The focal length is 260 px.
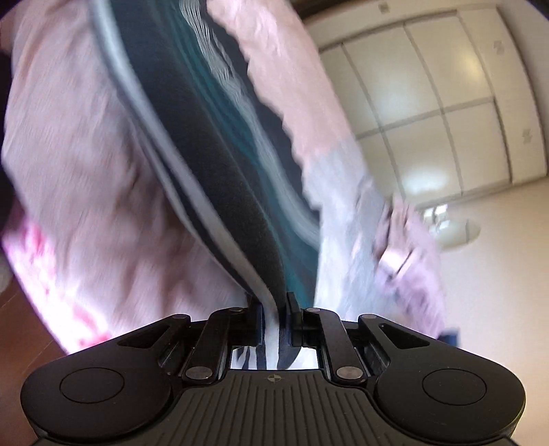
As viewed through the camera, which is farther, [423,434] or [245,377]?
[245,377]

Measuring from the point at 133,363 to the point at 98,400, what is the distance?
0.053 feet

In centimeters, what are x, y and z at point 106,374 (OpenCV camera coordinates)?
(-4.5, 3.5, 4.9)

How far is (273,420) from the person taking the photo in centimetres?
4.3

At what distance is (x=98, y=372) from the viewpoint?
0.159 feet

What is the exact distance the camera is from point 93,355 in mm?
54

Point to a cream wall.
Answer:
[498, 274]

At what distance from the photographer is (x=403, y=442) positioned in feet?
0.109

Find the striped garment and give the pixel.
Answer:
(220,158)

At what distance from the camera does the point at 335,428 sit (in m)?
0.040

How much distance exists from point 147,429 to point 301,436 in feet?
0.104

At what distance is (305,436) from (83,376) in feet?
0.184

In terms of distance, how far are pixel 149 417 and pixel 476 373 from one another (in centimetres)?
8.1

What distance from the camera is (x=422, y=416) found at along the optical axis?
3.8cm

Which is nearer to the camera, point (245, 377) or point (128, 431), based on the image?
point (128, 431)

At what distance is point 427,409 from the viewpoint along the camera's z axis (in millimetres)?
40

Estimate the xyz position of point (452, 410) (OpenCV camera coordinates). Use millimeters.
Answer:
(39, 38, 38)

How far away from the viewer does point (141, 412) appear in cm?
4.1
